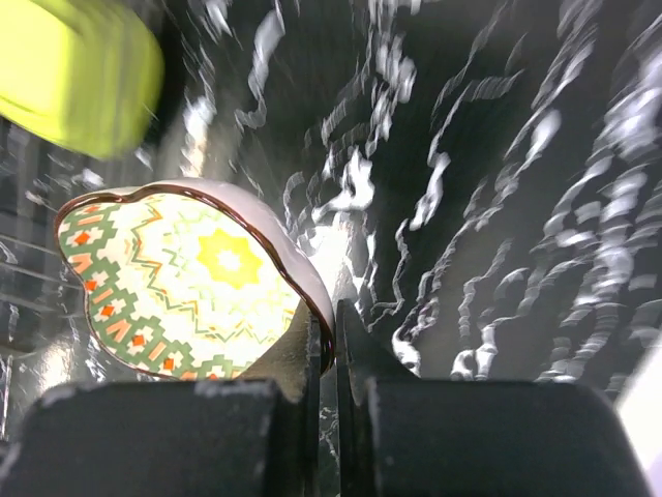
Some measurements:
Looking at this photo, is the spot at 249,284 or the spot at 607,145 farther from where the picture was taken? spot at 607,145
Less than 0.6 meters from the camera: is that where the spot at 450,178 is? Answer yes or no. Yes
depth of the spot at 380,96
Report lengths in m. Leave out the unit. 0.280
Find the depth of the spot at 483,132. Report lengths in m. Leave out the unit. 0.280
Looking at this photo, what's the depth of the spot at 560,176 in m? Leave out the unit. 0.283
